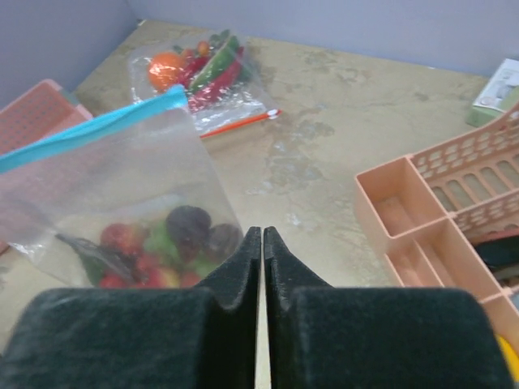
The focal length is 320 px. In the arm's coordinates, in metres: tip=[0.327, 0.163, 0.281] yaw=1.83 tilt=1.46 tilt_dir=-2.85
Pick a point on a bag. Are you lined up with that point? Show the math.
Bag: at (114, 202)
Where the gripper would land if it went straight down: (319, 331)
Error right in the picture ≈ -0.176 m
Error up in the picture ≈ 0.098 m
Picture right, in the arm's axes = (cos(yaw), sin(yaw)) = (cos(1.83), sin(1.83)) = (-0.256, 0.967)
Picture up, in the arm's axes = (-sin(yaw), cos(yaw)) = (-0.967, -0.256)
Move = error right * picture right + error up * picture up = -0.176 * (-0.256, 0.967) + 0.098 * (-0.967, -0.256) = (-0.050, -0.195) m
Goal = tip + move = (0.327, 0.163) + (-0.050, -0.195) = (0.277, -0.032) m
Length of the move = sqrt((-0.050)^2 + (-0.195)^2) = 0.201 m
Lined up (within 0.02 m)? 0.201 >= 0.02, so no
